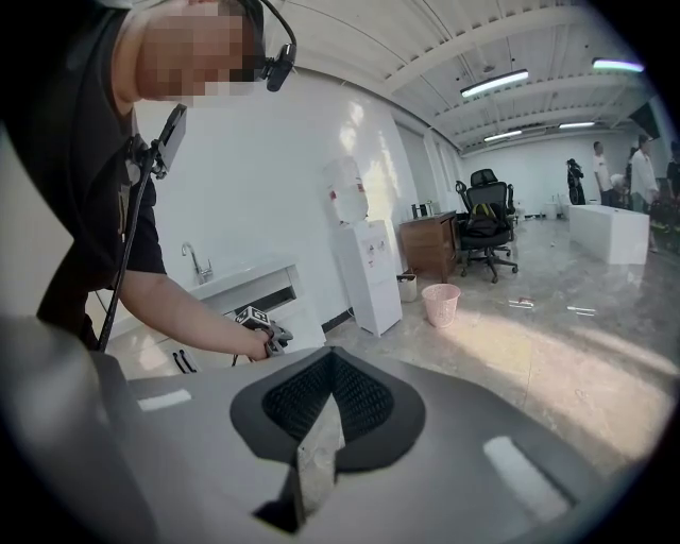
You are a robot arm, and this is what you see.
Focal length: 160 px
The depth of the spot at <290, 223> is 1.20 m.
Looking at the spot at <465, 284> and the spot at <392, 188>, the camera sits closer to the spot at <465, 284>.
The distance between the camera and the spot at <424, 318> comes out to 1.19 m.
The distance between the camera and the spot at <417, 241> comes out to 1.65 m.
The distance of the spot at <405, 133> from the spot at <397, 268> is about 2.80 m.
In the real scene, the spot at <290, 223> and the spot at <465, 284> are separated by 1.82 m, point to point.
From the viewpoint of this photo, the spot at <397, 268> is 1.98 m away.
